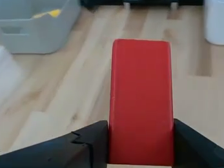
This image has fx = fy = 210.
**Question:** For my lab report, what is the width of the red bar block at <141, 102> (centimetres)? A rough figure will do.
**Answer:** About 3 centimetres.

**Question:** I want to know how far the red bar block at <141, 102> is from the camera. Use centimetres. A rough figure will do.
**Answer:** About 10 centimetres.

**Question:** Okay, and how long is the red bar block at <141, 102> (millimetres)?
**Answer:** About 63 millimetres.

